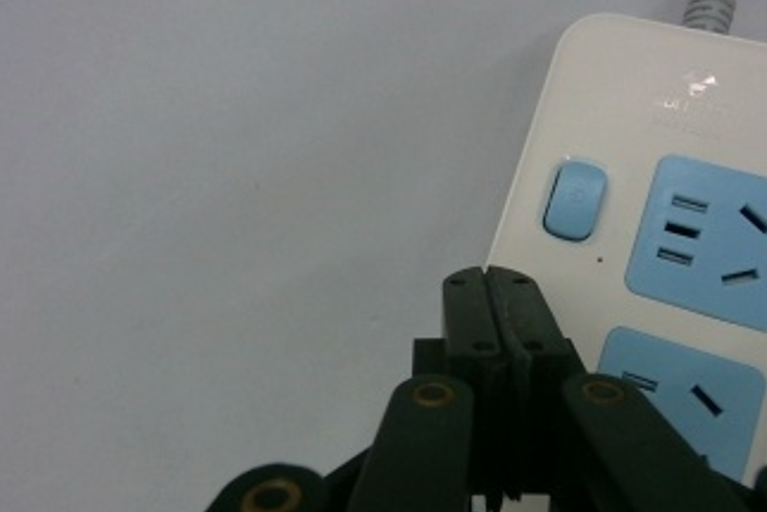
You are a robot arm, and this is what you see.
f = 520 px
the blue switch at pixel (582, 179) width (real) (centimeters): 1
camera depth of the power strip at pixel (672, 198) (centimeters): 12
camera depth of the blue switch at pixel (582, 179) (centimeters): 12
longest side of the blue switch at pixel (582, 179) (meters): 0.02
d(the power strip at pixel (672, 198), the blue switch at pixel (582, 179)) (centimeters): 2
